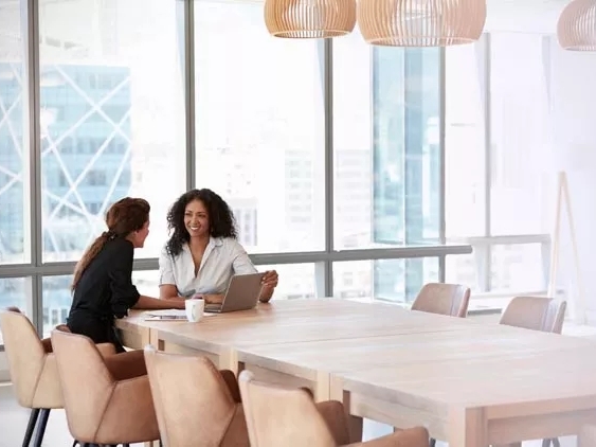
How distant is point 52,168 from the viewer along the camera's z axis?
12.2 metres

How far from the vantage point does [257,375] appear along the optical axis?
666cm

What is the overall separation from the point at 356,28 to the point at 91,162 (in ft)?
10.4

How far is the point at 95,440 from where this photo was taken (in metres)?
6.66

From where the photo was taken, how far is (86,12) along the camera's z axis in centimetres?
1232

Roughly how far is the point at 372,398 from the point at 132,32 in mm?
7703

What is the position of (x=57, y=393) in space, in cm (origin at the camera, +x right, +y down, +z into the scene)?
(-116, 82, 746)

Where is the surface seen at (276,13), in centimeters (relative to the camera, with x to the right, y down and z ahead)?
(-12, -119, 877)

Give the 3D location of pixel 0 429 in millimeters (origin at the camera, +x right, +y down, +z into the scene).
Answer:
(-1856, 1285, 9640)

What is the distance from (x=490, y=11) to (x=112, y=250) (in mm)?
7513

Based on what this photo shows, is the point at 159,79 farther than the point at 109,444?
Yes

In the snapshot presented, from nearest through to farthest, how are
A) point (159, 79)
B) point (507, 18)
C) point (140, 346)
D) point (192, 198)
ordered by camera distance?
point (140, 346), point (192, 198), point (159, 79), point (507, 18)

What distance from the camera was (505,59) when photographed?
17242mm

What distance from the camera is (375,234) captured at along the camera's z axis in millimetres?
14008

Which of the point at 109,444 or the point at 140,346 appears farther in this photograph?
the point at 140,346

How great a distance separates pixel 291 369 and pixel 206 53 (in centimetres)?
726

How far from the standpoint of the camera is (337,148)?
13.8 m

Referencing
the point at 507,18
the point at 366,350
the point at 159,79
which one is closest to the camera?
the point at 366,350

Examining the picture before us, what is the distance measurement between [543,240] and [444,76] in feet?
11.1

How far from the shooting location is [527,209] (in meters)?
17.3

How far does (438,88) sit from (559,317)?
659cm

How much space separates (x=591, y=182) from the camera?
16807mm

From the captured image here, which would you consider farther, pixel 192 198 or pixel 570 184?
pixel 570 184
